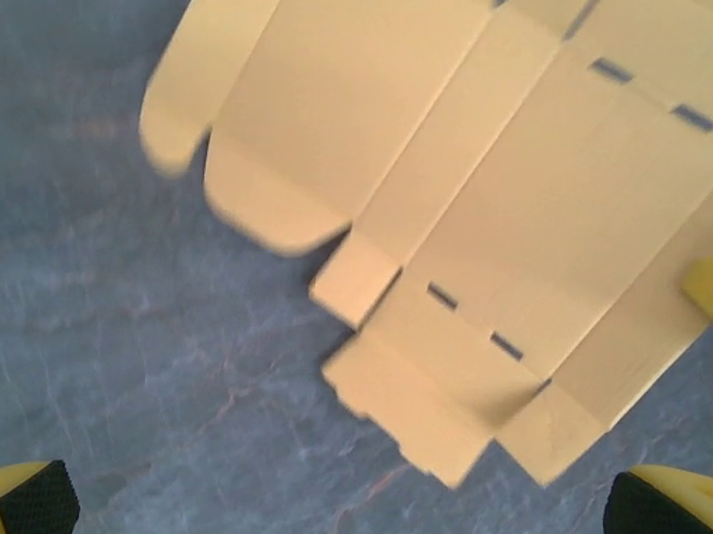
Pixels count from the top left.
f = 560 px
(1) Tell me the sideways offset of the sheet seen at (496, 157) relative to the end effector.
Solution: right by 3.2 inches
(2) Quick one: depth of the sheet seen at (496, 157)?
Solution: about 11.4 inches
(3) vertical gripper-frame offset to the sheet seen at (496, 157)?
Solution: up by 0.2 inches
